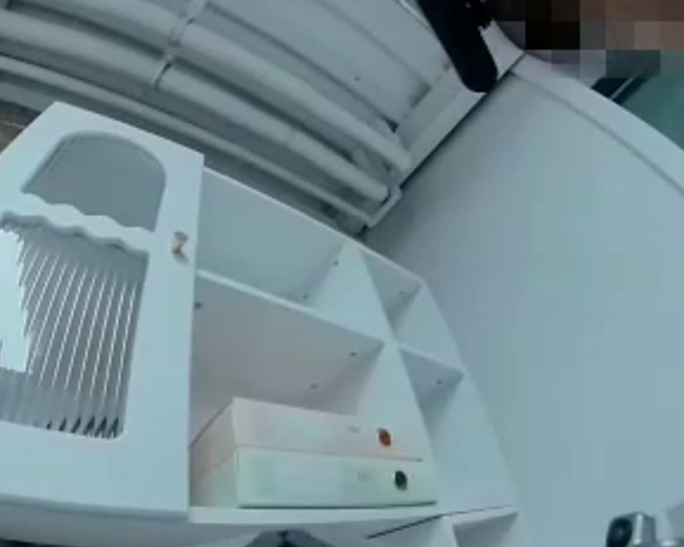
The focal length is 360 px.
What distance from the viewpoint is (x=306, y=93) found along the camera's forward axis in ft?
4.06

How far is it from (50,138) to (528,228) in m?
1.34

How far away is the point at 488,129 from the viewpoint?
157.6 centimetres

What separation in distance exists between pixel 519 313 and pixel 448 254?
41.3cm

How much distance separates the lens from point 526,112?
4.708 ft

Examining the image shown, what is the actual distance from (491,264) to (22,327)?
4.425ft

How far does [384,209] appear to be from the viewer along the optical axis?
1.67m

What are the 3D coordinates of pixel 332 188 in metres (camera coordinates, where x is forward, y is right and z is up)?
(1.567, -0.036, 0.366)

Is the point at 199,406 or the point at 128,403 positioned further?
the point at 199,406

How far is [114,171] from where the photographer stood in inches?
19.42

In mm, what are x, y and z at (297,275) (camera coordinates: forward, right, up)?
(935, -115, -4)

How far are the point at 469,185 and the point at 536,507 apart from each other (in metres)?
1.21

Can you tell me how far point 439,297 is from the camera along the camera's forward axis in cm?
142.6

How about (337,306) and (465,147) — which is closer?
(337,306)

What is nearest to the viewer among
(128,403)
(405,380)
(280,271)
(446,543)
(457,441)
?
(128,403)

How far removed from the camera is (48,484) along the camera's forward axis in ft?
0.56

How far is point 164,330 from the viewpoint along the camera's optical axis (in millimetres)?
340
